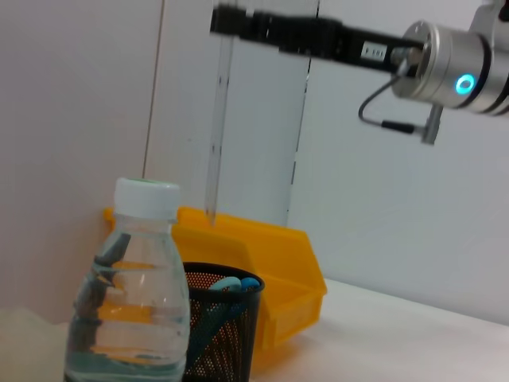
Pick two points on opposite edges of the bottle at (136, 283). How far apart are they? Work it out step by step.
Real span ≈ 4.9 cm
Edges: (84, 278), (186, 289)
Span in the image = √((186 − 84)² + (289 − 278)²) = 103 px
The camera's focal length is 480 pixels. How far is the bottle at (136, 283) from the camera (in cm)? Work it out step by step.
Distance from the camera = focal length × real span ÷ span in the image = 480 × 4.9 ÷ 103 = 22.8 cm
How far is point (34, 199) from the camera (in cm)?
45.5
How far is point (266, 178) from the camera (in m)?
0.832
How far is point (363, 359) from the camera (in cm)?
52.3
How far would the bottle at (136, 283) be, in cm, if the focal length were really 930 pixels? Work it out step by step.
Distance from the camera = focal length × real span ÷ span in the image = 930 × 4.9 ÷ 103 = 44.2 cm
